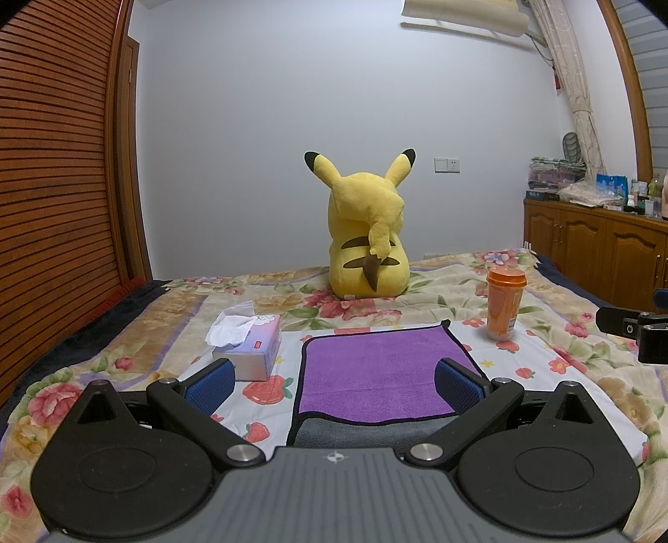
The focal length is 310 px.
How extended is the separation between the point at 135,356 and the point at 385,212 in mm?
711

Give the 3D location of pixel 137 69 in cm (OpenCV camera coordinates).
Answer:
(-141.2, -155.5, 141.8)

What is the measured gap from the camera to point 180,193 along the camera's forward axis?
1748 millimetres

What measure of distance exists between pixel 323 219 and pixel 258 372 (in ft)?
4.86

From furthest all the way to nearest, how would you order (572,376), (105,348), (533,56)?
(533,56) > (105,348) > (572,376)

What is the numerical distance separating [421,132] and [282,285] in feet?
4.48

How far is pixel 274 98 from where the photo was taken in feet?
5.25

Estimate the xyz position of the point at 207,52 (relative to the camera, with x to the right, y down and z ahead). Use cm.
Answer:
(-84.9, -154.8, 144.7)

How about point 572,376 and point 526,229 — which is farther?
point 526,229

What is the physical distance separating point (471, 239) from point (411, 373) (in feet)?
5.64

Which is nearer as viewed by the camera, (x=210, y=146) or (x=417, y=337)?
(x=417, y=337)

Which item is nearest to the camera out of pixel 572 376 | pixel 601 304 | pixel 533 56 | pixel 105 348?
pixel 572 376

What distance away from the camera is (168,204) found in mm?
1764

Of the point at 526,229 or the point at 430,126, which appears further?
the point at 526,229

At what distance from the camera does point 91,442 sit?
0.161 ft

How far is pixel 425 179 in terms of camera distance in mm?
1810

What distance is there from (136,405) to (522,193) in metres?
2.32

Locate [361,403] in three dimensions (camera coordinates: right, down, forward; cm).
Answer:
(3.4, 16.3, 42.4)

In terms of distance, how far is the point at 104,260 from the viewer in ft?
2.48

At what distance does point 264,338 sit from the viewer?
1.695 ft

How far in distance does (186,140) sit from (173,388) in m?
2.04

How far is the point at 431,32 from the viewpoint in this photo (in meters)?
1.48

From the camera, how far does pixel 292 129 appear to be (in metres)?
1.68
